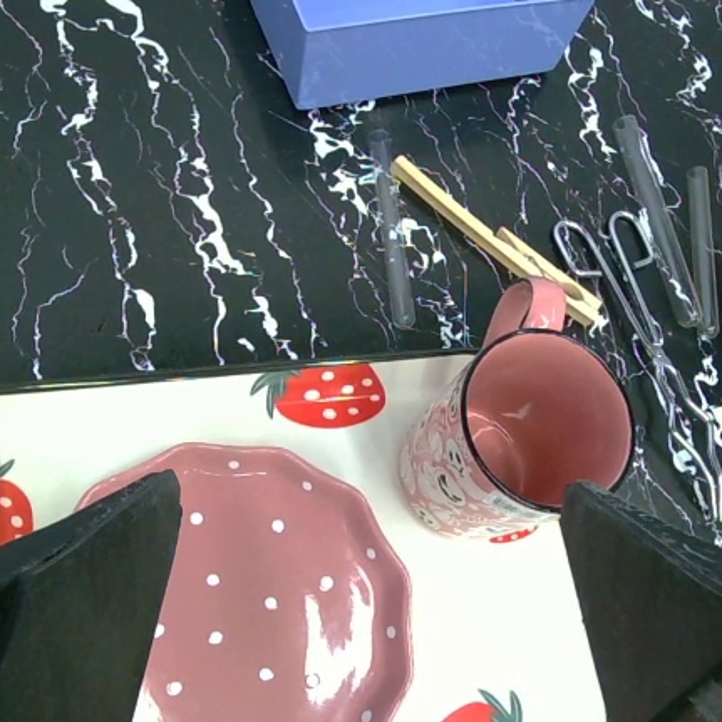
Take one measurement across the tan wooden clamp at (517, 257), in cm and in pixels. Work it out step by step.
Physical size ≈ 18.1 cm
Edges: (392, 162), (599, 319)
Size in pixels = √((599 - 392)² + (319 - 162)²) = 260 px
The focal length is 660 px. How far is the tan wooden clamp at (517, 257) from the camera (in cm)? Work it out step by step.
Distance = focal length · physical size / size in pixels = 660 · 18.1 / 260 = 45.9 cm
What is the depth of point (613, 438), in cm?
30.9
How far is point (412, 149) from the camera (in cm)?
47.5
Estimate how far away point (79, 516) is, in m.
0.11
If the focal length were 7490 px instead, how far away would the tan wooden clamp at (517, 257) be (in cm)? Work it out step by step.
Distance = focal length · physical size / size in pixels = 7490 · 18.1 / 260 = 521.4 cm
